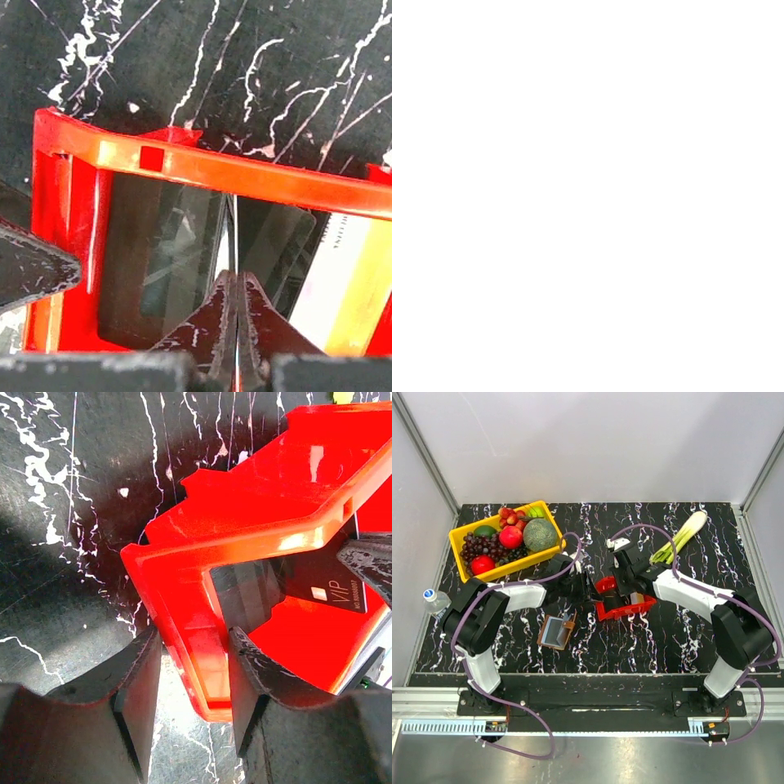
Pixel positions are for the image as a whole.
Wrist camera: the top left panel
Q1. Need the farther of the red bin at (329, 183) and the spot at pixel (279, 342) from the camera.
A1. That would be the red bin at (329, 183).

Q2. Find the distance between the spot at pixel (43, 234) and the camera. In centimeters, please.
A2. Looks like 18.1cm.

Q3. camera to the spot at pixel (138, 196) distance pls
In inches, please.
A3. About 8.5in from the camera.

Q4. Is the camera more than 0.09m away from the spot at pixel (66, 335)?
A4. yes

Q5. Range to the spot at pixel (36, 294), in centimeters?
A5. Close to 16.4cm.

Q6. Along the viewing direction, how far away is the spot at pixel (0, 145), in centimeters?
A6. Roughly 22.3cm.

